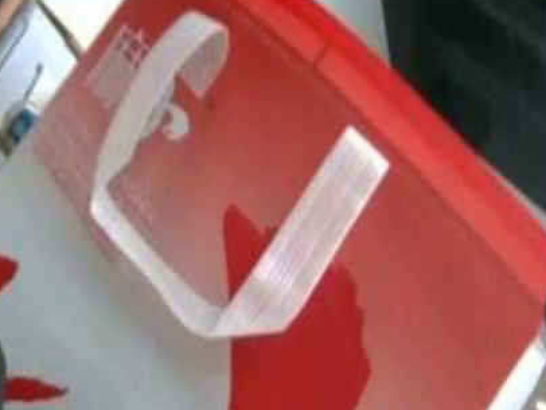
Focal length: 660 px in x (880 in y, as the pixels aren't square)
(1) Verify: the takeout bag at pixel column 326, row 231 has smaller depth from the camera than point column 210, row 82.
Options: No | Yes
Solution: Yes
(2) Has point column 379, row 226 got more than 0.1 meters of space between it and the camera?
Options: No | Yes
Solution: Yes
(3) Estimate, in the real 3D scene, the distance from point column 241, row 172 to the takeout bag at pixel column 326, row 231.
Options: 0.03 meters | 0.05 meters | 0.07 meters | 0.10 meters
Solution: 0.07 meters
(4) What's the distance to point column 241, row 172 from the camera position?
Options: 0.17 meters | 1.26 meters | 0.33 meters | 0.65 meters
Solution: 0.33 meters
